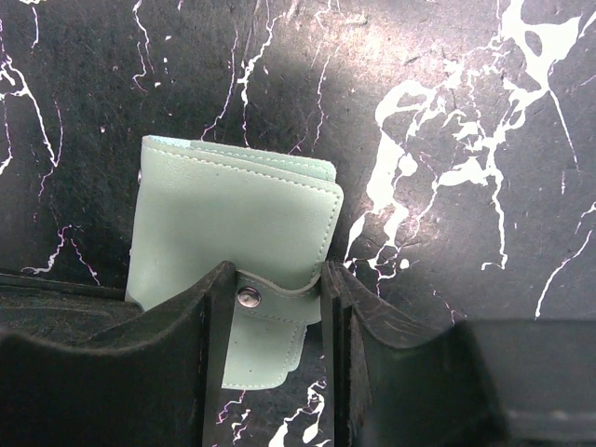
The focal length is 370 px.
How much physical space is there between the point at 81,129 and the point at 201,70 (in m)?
0.054

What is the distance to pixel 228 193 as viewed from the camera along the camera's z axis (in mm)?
137

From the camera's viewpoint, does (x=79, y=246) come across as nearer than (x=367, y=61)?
No

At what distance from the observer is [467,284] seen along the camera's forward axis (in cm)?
16.2

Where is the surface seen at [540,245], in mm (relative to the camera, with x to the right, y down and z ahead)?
(103, 8, 155)

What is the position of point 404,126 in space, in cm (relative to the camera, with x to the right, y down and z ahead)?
(4.0, -3.8, 13.9)

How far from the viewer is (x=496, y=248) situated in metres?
0.156

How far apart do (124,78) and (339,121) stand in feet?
0.270

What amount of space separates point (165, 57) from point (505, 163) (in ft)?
0.445

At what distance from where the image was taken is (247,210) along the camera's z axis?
0.139 m

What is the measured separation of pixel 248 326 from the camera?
15.8cm

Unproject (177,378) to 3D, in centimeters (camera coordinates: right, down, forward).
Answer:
(-2.5, 3.2, 7.6)

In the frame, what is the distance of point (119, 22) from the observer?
0.129m

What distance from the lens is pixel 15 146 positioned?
0.146m

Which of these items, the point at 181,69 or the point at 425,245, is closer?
the point at 181,69

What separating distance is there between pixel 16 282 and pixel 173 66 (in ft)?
0.306

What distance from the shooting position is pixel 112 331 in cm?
7.7

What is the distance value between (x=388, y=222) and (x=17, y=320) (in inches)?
5.36

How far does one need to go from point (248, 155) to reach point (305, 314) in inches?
2.83

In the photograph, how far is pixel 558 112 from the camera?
13.6 cm

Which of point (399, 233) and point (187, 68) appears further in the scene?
point (399, 233)
